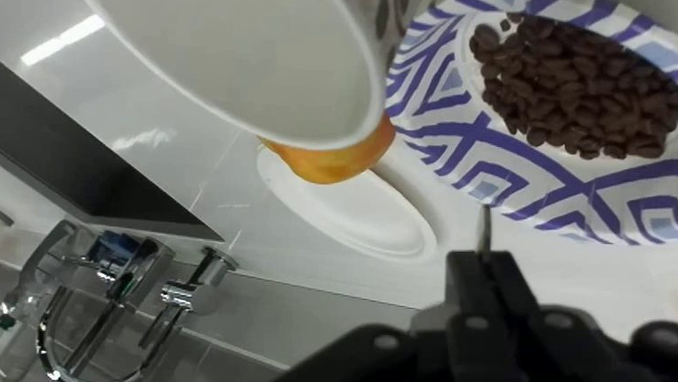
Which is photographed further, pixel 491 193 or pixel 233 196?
pixel 233 196

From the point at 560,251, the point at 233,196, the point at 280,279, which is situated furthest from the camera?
the point at 280,279

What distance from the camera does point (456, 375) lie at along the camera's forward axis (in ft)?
0.330

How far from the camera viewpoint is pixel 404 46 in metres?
0.249

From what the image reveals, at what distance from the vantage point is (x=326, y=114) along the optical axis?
0.169 metres

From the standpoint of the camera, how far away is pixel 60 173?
0.876 m

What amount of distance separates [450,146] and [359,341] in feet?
0.656

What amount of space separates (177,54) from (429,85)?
129 millimetres

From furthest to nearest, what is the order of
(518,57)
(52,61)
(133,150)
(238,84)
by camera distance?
(133,150)
(52,61)
(518,57)
(238,84)

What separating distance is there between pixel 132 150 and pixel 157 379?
32.3 centimetres

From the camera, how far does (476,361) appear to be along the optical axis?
104mm

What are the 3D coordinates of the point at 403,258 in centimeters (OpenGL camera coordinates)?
(5.0, -5.3, -50.2)

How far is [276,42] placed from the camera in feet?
0.593

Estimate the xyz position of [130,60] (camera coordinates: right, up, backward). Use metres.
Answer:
(-0.157, 0.099, -0.504)

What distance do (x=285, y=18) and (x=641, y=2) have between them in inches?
5.15

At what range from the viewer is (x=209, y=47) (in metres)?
0.185

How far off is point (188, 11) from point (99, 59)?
38.7 cm

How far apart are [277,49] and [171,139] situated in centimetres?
45.3

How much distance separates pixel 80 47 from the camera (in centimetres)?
53.1

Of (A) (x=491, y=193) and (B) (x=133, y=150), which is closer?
(A) (x=491, y=193)

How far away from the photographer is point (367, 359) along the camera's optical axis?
111 mm

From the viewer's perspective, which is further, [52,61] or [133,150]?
[133,150]

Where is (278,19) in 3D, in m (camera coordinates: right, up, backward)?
(-0.016, 0.047, -0.181)
